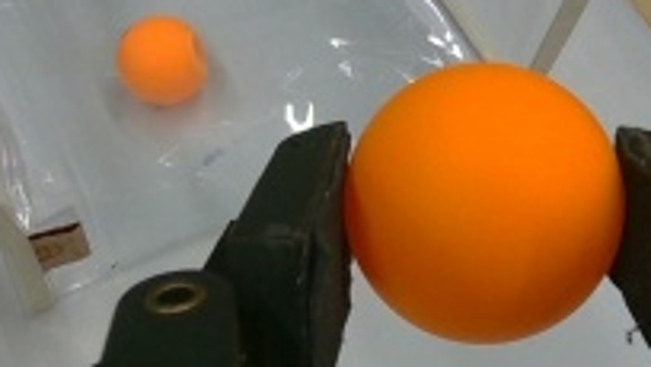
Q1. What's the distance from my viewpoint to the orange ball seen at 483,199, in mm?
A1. Depth: 82 mm.

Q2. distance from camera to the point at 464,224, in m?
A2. Somewhere near 0.083 m.

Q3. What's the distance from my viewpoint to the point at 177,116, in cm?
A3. Approximately 34.2 cm.

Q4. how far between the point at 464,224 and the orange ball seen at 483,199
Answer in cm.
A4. 0.4 cm or so.

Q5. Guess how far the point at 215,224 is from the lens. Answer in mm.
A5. The point at 215,224 sits about 320 mm away.

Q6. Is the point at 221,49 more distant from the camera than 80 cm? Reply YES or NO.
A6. NO

